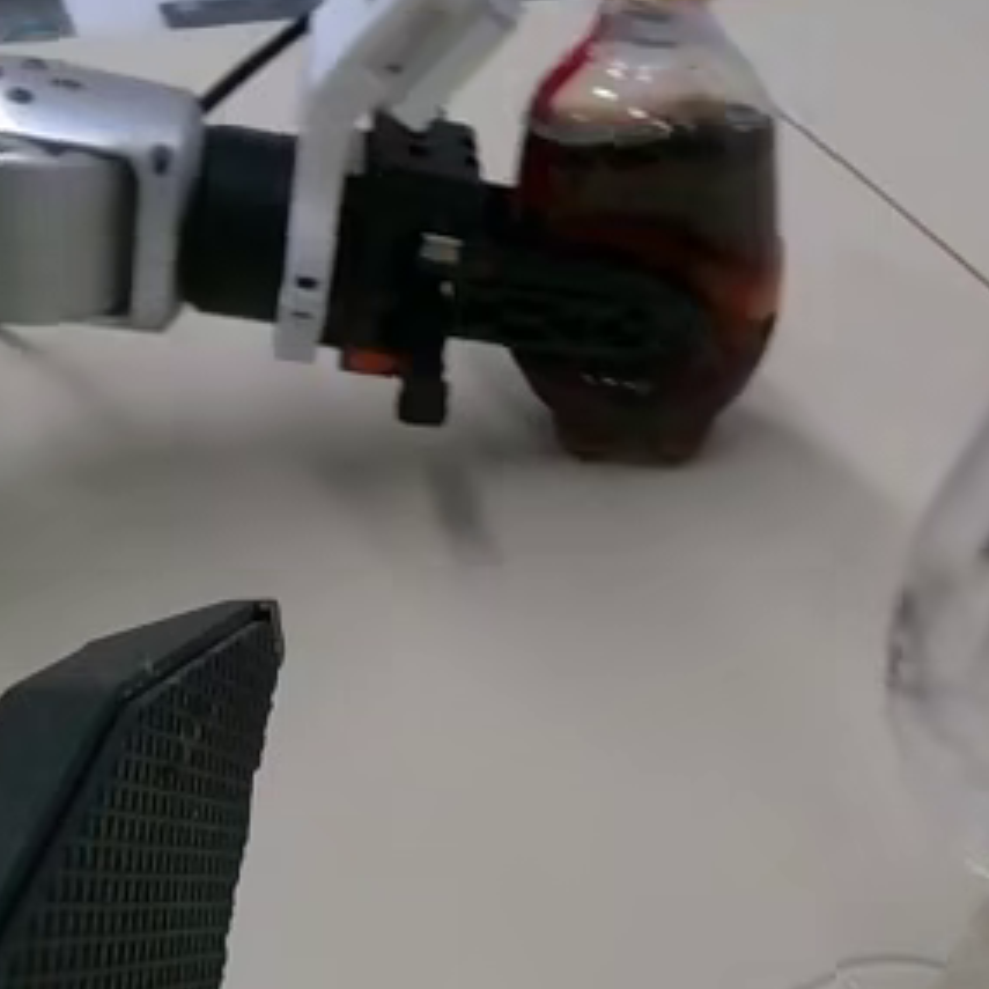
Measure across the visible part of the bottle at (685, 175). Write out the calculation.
Actual span ≈ 7.0 cm
Opposite edges: (521, 179), (775, 174)
Apparent span = √((775 - 521)² + (179 - 174)²) = 254 px
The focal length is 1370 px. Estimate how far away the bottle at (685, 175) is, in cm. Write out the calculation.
Depth = focal length × actual span / apparent span = 1370 × 7.0 / 254 = 37.8 cm
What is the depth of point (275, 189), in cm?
35.1
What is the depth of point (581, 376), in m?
0.383
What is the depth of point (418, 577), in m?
0.367
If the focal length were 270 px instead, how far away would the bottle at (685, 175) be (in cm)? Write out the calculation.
Depth = focal length × actual span / apparent span = 270 × 7.0 / 254 = 7.4 cm
